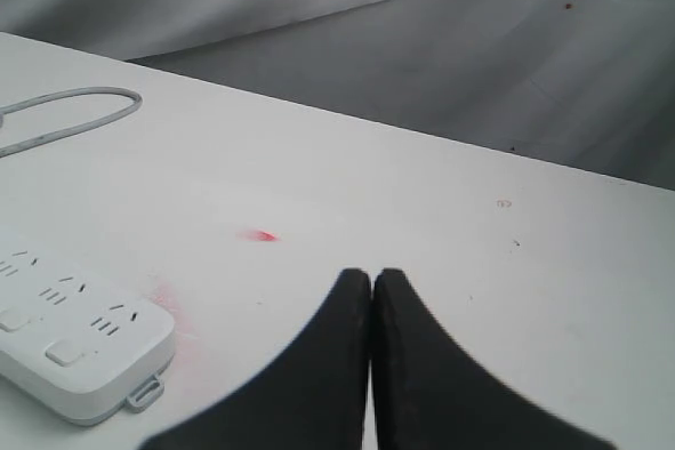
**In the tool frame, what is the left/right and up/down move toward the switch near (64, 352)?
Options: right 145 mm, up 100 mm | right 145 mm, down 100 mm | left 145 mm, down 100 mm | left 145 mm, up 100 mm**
left 145 mm, down 100 mm

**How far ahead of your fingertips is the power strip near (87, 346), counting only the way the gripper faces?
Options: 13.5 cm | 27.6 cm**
13.5 cm

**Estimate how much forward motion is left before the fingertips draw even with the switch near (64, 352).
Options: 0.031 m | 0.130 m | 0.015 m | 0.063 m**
0.130 m

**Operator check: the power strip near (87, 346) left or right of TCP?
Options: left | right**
left

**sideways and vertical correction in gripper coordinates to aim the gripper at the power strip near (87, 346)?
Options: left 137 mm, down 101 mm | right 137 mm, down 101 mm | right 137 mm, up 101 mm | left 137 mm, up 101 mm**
left 137 mm, down 101 mm

